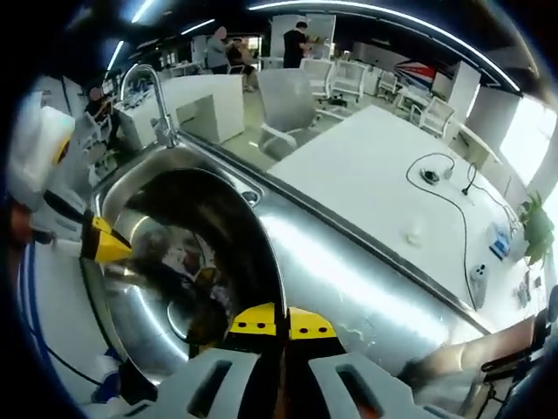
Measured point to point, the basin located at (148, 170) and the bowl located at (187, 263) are 0.519 m apart.
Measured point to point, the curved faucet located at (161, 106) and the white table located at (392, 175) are 0.755 m apart.
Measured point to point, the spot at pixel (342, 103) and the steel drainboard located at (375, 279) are 3.504 m apart.
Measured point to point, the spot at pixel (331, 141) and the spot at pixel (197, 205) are 0.578 m apart.
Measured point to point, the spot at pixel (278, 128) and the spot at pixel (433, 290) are 1.117 m apart.
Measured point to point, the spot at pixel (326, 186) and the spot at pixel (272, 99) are 0.813 m apart.
